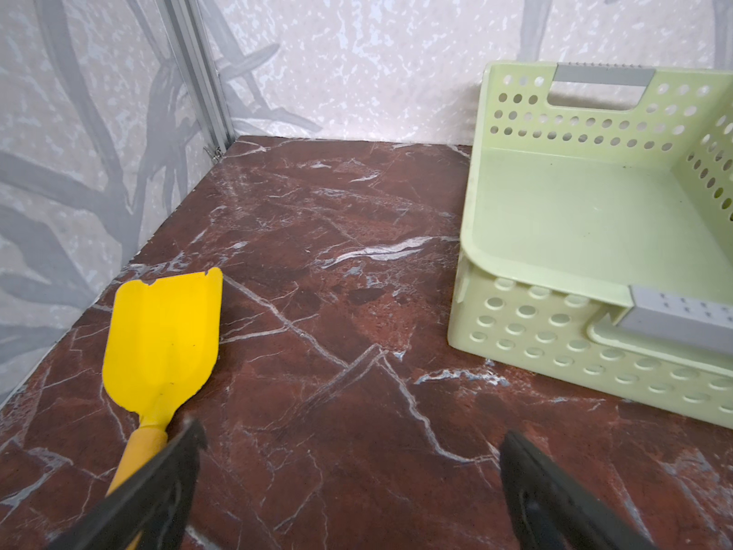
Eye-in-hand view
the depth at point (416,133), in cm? Its depth is about 42.0 cm.
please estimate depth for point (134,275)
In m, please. That's 0.245 m.
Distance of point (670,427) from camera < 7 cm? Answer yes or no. no
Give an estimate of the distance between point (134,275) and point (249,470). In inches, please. My estimate is 7.3 in.
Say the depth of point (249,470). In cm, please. Looks like 15.8 cm.
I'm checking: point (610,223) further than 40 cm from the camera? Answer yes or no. no
